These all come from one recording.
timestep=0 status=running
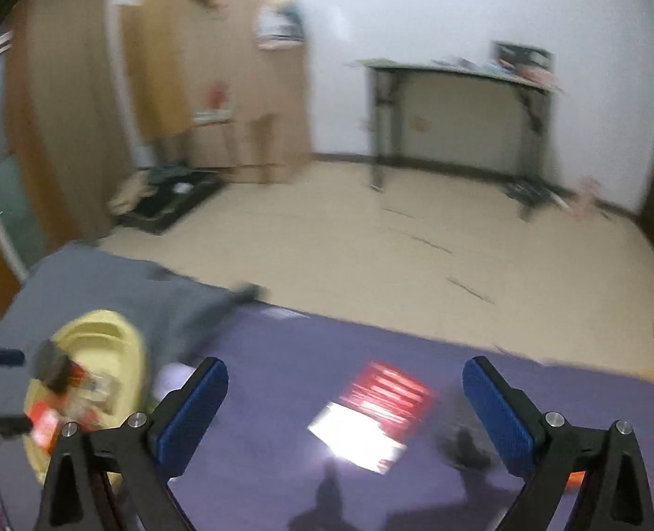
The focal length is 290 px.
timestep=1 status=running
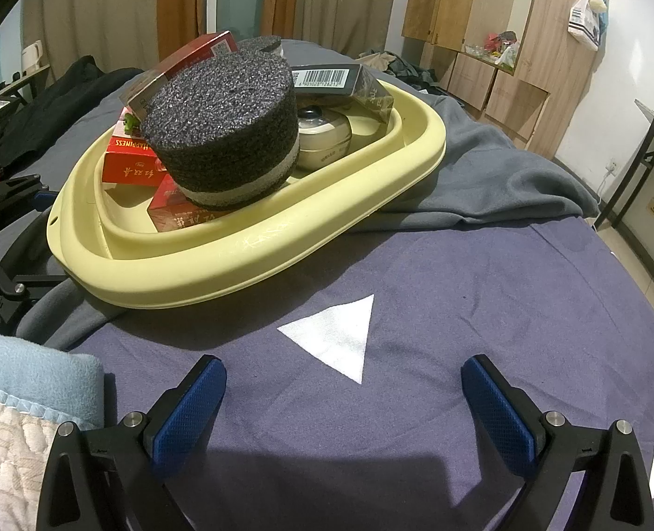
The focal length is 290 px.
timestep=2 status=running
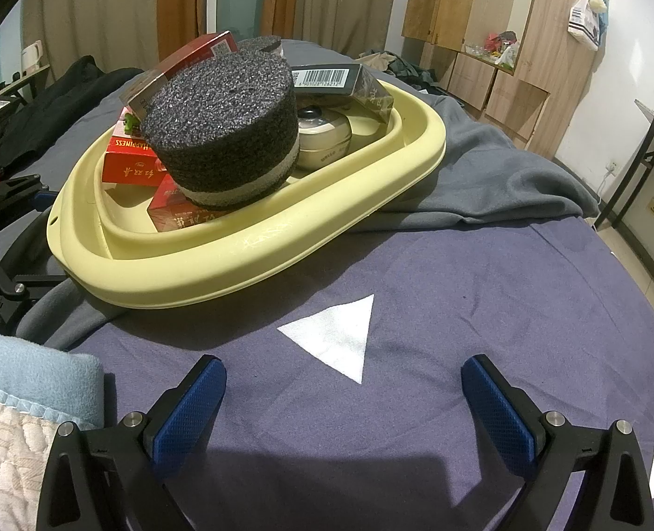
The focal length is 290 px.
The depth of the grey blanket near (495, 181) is 0.17 m.
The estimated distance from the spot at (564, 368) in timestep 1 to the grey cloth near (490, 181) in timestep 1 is 0.13 m.
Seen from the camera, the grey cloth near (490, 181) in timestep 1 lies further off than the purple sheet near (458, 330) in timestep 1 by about 0.06 m.
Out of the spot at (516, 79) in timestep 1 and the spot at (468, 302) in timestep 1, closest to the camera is the spot at (468, 302) in timestep 1.
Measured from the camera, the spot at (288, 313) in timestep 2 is 0.11 m away.
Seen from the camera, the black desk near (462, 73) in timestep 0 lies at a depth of 0.95 m.
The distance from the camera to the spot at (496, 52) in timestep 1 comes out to 1.24 m.
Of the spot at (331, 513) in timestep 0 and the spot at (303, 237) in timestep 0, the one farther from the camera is the spot at (303, 237) in timestep 0.
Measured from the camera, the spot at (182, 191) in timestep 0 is 1.64 m away.
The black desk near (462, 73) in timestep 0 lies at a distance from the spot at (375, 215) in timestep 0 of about 0.80 m.
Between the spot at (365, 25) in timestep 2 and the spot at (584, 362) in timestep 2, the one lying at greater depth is the spot at (365, 25) in timestep 2.
